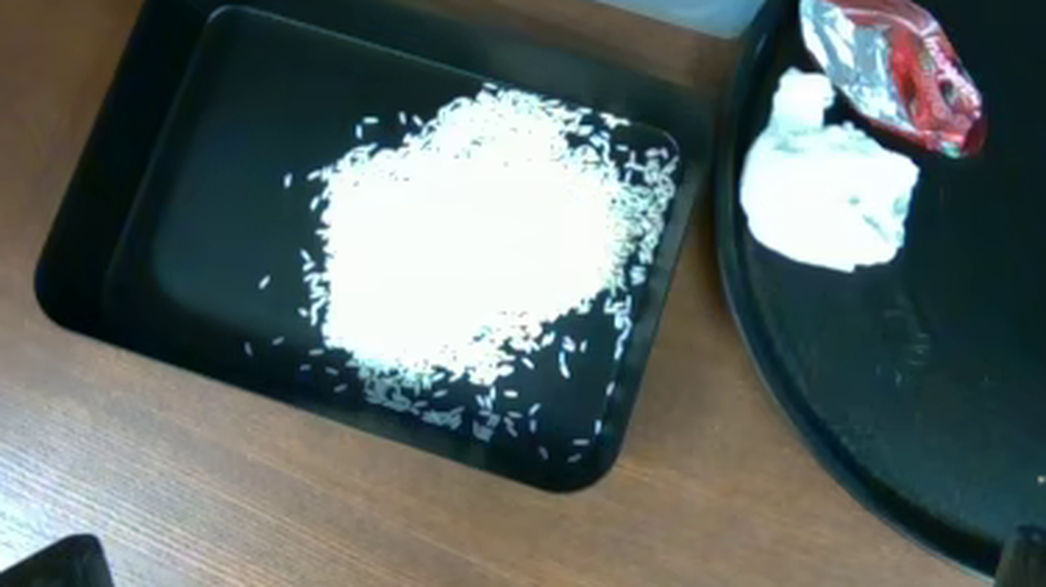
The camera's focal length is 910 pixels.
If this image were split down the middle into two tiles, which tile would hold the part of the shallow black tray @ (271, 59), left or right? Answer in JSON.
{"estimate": "left"}

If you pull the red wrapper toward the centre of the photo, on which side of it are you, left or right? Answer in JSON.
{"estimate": "left"}

